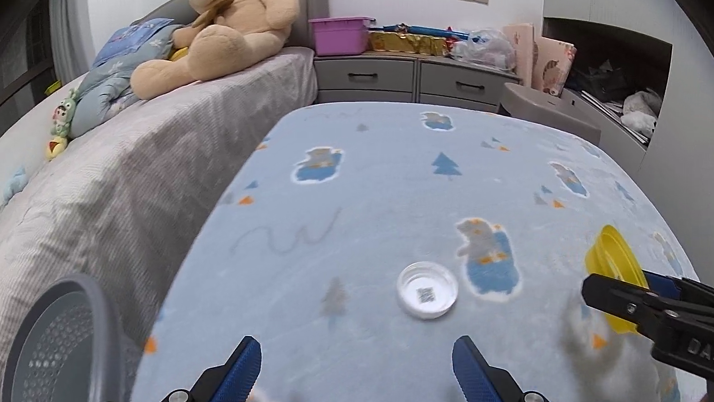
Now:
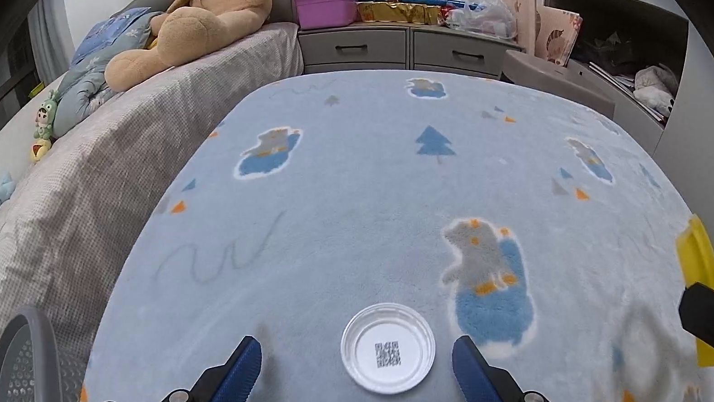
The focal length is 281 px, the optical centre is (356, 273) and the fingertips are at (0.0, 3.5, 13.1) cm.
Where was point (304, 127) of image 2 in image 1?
[344, 148]
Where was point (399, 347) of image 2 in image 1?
[433, 291]
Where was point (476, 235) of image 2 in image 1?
[478, 228]
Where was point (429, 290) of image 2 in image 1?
[449, 259]
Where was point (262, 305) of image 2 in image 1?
[333, 268]
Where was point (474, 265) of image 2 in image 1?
[477, 246]
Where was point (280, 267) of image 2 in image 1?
[344, 243]
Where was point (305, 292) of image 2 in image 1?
[365, 259]
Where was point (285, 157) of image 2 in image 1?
[334, 170]
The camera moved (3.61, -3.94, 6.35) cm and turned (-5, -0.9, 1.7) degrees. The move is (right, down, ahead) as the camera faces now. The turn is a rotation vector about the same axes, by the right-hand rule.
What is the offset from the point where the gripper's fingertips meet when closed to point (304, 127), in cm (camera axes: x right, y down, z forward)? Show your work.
Match in image 1: (344, 148)
Lens distortion: too large to triangulate
Depth by eye: about 24.9 cm
Right of the camera: about -5.3 cm
Down from the camera: about -14.5 cm
From the fingertips = (right, down, depth) - fingertips = (-5.3, -14.5, 24.9) - (0.0, 3.5, 13.1) = (-5.3, -18.0, 11.8) cm
Is that point where the fingertips would close? no
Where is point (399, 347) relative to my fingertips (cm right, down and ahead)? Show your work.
Match in image 1: (433, 291)
Lens distortion: small
With the camera's turn undone = (433, 291) rotated by (5, 0.9, -1.7) degrees = (438, 264)
Shift in y = 264 - 347 = -83 px
Pixels from centre = 264 - 273 = -9 px
Depth = (focal length * move down - pixels from centre * move ahead) / shift = (281 * (-3.94) - (-9) * 6.35) / (-83) = (-1107.14 - (-57.15)) / (-83) = -1049.99 / (-83) = 12.7 cm
Right of the camera: about 2.0 cm
Down from the camera: about 3.5 cm
From the fingertips = (right, down, depth) - fingertips = (2.0, 3.5, 12.7) - (0.0, 3.5, 13.1) = (2.0, 0.0, -0.4) cm
Is that point where the fingertips would close? maybe
